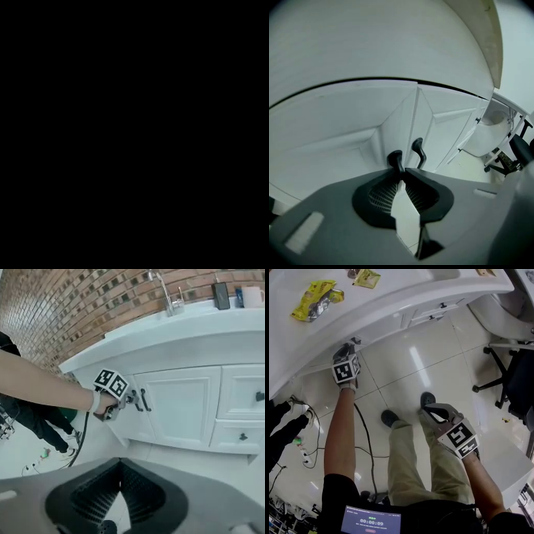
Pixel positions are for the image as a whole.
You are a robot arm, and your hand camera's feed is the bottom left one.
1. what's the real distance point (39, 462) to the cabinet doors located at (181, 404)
1629 millimeters
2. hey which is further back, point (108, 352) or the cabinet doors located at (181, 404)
the cabinet doors located at (181, 404)
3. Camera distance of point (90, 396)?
315 millimeters
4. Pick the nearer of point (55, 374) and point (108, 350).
point (108, 350)
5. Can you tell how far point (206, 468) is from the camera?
615 millimeters
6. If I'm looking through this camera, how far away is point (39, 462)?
1062 millimeters
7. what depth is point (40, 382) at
210 millimeters
